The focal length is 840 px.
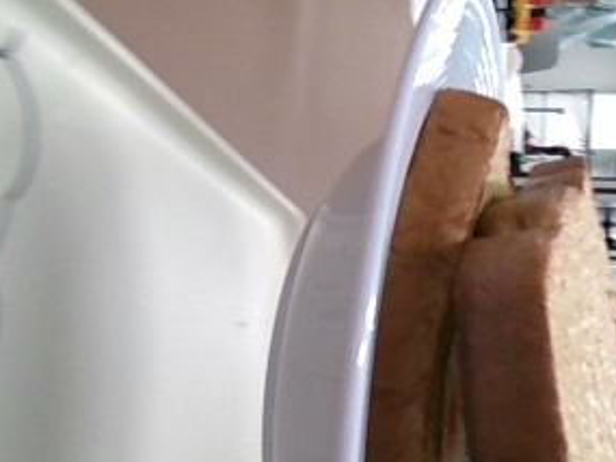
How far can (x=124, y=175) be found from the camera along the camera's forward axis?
30.3 cm

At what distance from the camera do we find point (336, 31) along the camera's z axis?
574 millimetres

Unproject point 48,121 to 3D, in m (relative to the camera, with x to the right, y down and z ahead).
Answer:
(-0.076, -0.032, 0.260)

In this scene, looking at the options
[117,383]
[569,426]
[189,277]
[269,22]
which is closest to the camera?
[569,426]

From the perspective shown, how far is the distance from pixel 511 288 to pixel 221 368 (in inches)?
9.60

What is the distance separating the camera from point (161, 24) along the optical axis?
334mm

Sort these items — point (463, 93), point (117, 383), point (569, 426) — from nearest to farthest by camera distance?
1. point (569, 426)
2. point (463, 93)
3. point (117, 383)

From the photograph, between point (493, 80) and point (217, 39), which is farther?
point (217, 39)

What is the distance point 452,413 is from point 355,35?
48.6 centimetres

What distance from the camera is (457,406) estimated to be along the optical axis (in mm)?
177

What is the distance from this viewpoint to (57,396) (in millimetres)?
265

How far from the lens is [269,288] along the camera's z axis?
1.468 ft

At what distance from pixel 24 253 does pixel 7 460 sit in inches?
2.32

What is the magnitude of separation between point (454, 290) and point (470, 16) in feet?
0.280

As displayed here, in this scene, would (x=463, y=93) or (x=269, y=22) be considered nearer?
(x=463, y=93)

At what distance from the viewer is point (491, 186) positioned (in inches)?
7.83

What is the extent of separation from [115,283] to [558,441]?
0.603 ft

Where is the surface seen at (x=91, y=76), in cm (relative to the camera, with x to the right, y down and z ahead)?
(-6.8, -4.9, 28.1)

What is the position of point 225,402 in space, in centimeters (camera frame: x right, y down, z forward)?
(-3.8, 8.0, 39.3)

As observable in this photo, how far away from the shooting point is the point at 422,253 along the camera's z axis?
0.185 metres

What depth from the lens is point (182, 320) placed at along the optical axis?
0.348 m

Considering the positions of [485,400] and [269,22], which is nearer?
[485,400]

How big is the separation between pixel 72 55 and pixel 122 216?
5.9cm
